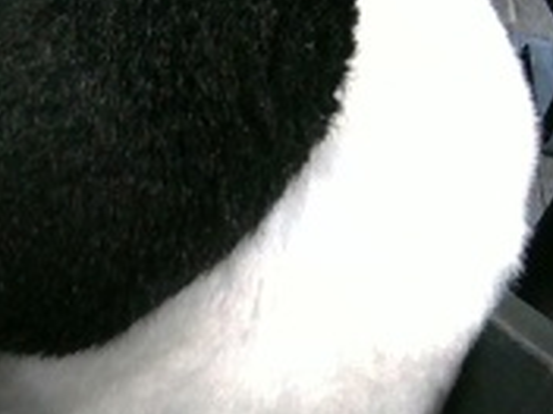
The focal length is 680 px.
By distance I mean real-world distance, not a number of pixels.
**What's the distance between the spot at pixel (265, 409) and the spot at pixel (322, 167)?**
The segment joining the spot at pixel (265, 409) and the spot at pixel (322, 167) has a length of 1.1in.

**Quick one: depth of the spot at pixel (347, 70)?**
From the viewpoint of this photo, the spot at pixel (347, 70) is 2.8in away.

**Estimate the distance between the camera and the spot at pixel (281, 123).**
The range from the camera to the spot at pixel (281, 123) is 2.6in.

**Determine the distance from the spot at pixel (488, 296) to the spot at pixel (196, 61).**
From the spot at pixel (488, 296) to the spot at pixel (196, 61) it is 1.8in.

**What is the distance between the spot at pixel (281, 123) and the spot at pixel (347, 70), measured point to point?**
A string stretched from the spot at pixel (281, 123) to the spot at pixel (347, 70) would measure 0.4in.

**Tell me the distance from the viewpoint to the spot at pixel (322, 167).**
The spot at pixel (322, 167) is at a depth of 2.9in.

**As seen in the photo, which lies farther from the camera: the spot at pixel (196, 61) or the spot at pixel (488, 296)?**
In this photo, of the spot at pixel (196, 61) and the spot at pixel (488, 296), the more distant one is the spot at pixel (488, 296).

**depth from camera for the spot at pixel (265, 409)**
In camera coordinates, the spot at pixel (265, 409) has a depth of 3.0in.

